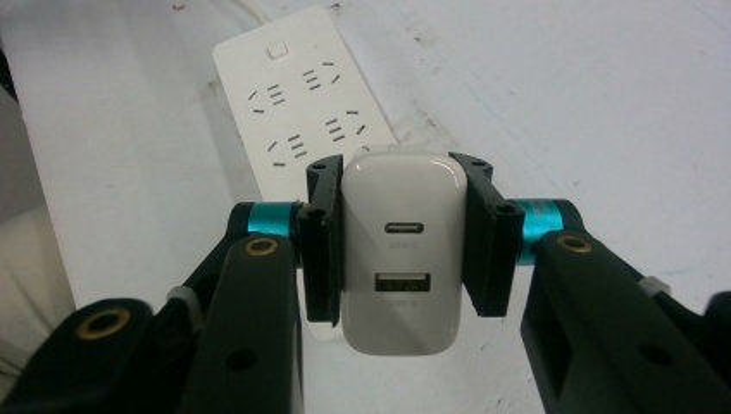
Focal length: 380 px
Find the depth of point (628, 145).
9.5 inches.
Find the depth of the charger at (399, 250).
3.6 inches.
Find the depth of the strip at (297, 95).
9.5 inches.
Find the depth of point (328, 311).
3.4 inches.
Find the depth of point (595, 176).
9.3 inches.
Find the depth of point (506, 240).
3.1 inches.
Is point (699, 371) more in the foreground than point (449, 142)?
Yes.
